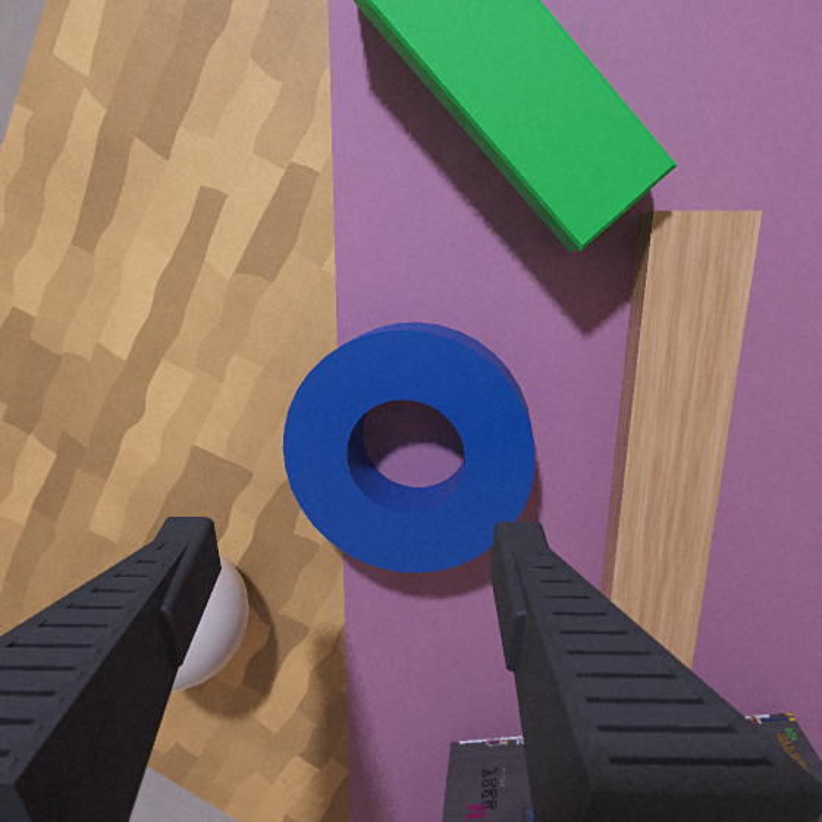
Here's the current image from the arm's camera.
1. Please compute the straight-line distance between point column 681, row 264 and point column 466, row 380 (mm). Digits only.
58
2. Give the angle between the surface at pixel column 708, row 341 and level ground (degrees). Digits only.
0
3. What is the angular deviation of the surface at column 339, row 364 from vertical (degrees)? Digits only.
90
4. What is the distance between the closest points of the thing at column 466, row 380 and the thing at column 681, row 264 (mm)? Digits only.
23
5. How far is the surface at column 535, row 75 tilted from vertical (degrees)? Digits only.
90
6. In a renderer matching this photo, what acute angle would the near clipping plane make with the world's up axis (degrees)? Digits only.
73
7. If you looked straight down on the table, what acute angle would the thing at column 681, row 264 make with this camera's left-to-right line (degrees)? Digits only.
89
